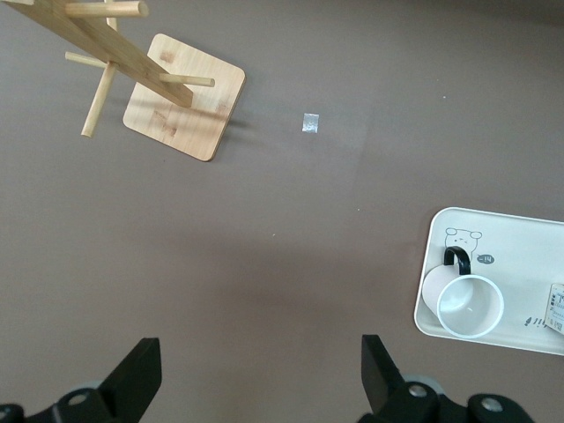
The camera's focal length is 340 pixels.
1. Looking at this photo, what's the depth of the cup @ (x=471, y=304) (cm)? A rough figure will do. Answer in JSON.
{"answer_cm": 55}
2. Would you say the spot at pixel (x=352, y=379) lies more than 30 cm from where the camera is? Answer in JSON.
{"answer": true}
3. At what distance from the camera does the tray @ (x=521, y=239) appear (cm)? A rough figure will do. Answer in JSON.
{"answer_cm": 55}
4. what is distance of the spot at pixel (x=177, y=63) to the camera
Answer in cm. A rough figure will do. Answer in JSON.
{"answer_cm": 55}
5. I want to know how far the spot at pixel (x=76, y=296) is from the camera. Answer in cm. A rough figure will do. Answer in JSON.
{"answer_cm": 60}
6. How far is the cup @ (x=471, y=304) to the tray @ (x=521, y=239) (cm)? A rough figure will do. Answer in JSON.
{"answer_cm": 13}
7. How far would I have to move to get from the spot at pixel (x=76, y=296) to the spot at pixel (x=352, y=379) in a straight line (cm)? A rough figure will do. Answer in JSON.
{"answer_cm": 51}
